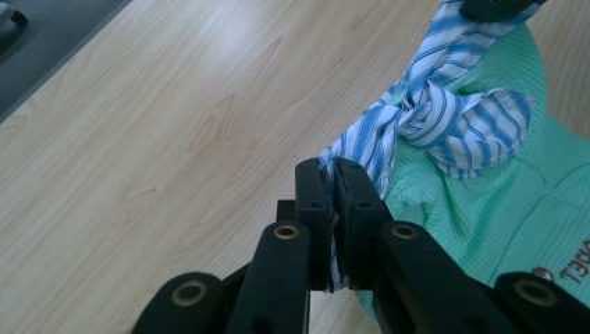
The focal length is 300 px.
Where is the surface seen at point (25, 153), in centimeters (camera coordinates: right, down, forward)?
(-23.7, -1.1, 26.4)

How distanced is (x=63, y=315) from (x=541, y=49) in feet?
1.287

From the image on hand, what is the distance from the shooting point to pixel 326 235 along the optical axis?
7.7 cm

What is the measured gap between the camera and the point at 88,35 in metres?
1.124

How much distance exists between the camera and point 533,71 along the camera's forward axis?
0.122 metres

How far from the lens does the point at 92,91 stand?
0.282 m

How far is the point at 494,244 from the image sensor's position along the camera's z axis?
0.527 ft

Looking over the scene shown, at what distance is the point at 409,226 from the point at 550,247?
0.154 meters

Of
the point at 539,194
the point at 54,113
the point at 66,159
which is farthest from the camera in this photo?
the point at 54,113

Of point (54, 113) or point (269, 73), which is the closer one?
point (269, 73)

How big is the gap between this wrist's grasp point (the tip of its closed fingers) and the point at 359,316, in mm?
106

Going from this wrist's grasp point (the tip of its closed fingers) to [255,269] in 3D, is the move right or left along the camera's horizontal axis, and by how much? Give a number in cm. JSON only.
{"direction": "left", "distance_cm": 1.8}

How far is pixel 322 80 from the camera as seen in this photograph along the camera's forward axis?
246 millimetres

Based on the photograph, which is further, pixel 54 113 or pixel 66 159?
pixel 54 113

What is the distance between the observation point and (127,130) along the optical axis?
0.842 ft

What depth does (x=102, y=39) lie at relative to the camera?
12.15 inches

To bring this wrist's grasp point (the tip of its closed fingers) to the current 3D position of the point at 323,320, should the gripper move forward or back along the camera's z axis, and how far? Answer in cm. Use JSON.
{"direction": "forward", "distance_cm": 6.5}

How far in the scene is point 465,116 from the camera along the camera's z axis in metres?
0.114

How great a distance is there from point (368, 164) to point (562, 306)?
0.054m

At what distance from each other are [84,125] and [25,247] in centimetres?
10.6

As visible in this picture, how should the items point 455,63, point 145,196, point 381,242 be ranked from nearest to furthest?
point 381,242 → point 455,63 → point 145,196

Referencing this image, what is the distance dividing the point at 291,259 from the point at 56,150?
0.287 meters

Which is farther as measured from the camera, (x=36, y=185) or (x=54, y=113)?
(x=54, y=113)

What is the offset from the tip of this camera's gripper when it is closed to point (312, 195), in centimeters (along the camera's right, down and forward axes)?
(-0.6, 0.1, -3.0)

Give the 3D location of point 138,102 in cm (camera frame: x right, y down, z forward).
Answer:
(-13.8, -5.7, 26.7)

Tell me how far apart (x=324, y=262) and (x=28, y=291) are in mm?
247

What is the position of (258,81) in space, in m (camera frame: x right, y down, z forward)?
(-0.030, -0.072, 0.256)
